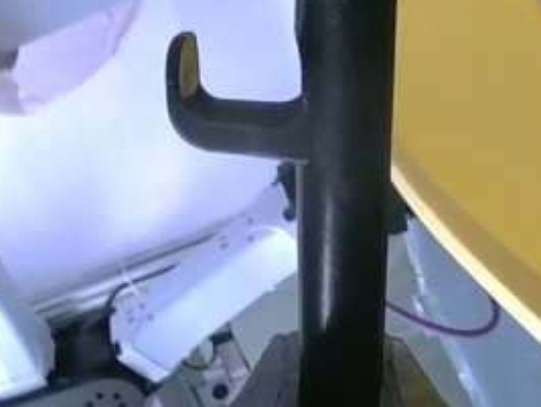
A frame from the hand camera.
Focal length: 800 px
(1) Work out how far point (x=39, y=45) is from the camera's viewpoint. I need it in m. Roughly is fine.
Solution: 0.36 metres.
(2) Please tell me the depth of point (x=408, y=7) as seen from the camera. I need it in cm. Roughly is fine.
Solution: 21 centimetres.
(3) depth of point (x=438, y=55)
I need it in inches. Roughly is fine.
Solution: 8 inches.
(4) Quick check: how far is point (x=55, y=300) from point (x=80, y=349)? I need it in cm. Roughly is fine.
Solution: 38 centimetres.
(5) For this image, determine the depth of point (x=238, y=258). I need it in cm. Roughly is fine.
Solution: 65 centimetres.
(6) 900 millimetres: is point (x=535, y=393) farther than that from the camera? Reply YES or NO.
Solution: NO.
